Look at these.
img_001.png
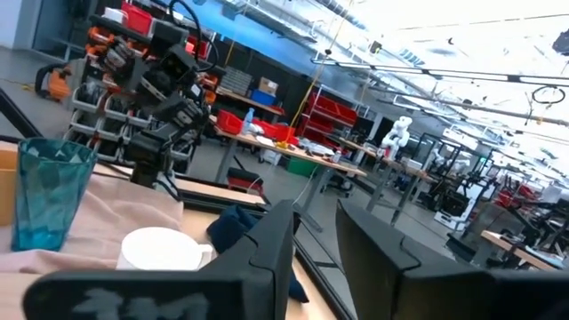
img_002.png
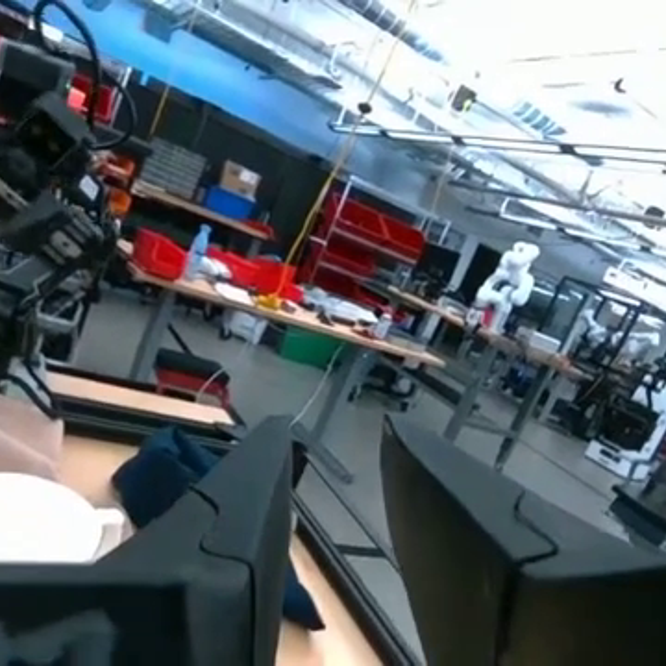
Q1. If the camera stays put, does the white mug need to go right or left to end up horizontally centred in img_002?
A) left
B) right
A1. B

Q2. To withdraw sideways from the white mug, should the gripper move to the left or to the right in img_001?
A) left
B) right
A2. B

